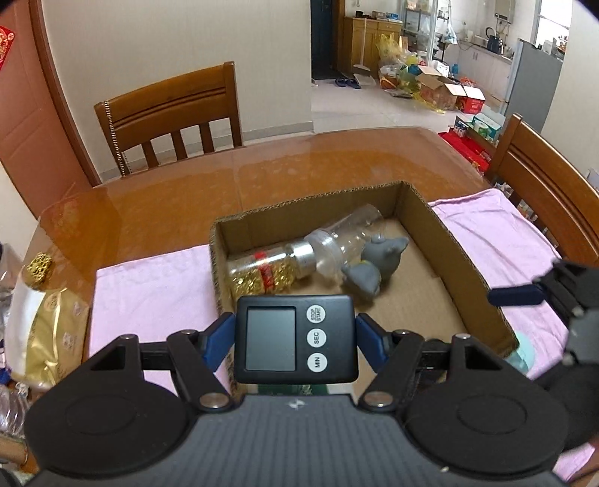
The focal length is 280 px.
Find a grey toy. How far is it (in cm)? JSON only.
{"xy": [381, 254], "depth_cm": 27.4}
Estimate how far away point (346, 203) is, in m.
0.336
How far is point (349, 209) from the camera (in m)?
0.343
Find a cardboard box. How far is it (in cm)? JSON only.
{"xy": [471, 102], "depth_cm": 245.8}
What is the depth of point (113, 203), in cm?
43.8
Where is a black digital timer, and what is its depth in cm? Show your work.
Location: (288, 339)
Opposite edges: (235, 339), (355, 339)
Size in the image = 355 - 235 = 120 px
Actual size: about 5.7 cm
Depth = focal length * actual size / size in the image = 280 * 5.7 / 120 = 13.3 cm
